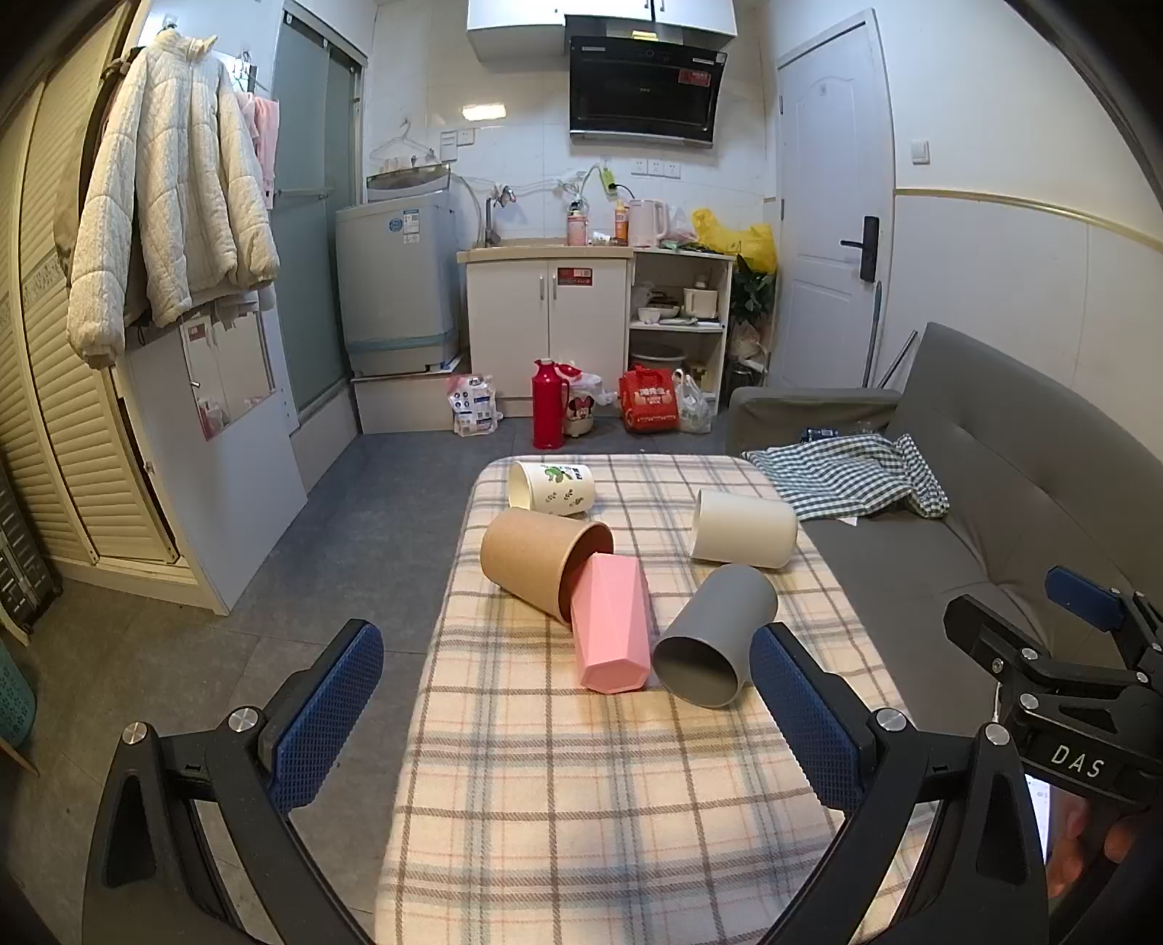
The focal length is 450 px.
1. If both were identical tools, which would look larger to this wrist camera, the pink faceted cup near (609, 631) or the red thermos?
The pink faceted cup
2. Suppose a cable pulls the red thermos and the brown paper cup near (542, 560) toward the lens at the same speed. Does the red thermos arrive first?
No
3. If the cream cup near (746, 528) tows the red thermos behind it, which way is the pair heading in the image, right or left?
Right
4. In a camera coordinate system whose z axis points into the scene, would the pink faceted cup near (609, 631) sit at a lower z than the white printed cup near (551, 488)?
Yes
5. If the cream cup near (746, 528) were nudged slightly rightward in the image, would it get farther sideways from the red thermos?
Yes
